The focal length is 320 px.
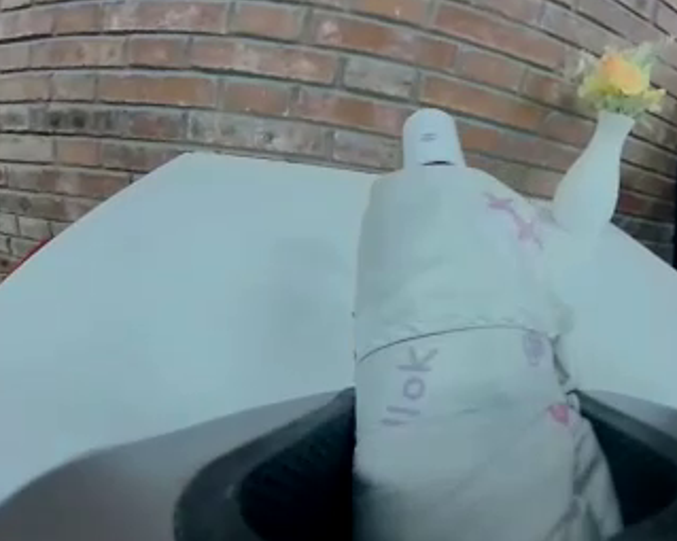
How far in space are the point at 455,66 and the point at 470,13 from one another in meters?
0.091

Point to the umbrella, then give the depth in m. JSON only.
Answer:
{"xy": [457, 329], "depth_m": 0.089}

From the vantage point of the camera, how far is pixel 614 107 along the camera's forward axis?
0.967 ft

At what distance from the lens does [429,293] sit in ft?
0.313

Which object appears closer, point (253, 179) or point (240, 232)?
point (240, 232)

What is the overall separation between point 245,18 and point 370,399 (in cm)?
56.0

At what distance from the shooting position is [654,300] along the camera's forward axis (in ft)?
0.893

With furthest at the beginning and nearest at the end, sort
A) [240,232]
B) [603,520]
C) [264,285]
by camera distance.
[240,232]
[264,285]
[603,520]

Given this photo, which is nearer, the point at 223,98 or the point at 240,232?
the point at 240,232

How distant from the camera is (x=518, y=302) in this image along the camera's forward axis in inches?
3.44

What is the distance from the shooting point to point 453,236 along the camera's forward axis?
9.7 cm

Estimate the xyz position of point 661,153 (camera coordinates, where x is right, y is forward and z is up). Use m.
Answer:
(0.700, 0.442, 0.260)

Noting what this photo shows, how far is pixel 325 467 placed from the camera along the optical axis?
3.88 inches

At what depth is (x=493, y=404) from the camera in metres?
0.076

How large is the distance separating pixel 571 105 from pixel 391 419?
62.8 centimetres

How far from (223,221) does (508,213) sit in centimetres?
33.7

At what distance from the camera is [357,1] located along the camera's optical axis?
15.76 inches

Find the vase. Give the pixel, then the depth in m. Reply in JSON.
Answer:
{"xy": [601, 145], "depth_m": 0.346}

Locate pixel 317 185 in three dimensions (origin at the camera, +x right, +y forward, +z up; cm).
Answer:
(-3.5, 48.3, 12.4)
